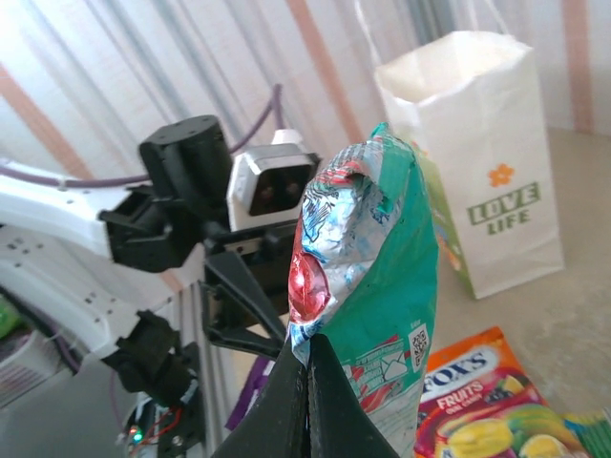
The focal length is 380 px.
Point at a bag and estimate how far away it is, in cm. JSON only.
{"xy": [461, 95], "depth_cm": 34.6}
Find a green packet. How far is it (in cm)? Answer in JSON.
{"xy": [590, 426], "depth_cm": 30.0}
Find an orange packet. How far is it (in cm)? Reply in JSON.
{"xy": [482, 409], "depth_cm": 33.4}
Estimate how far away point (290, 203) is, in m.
0.263
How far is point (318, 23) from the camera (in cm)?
74.6
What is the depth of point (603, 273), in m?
0.420
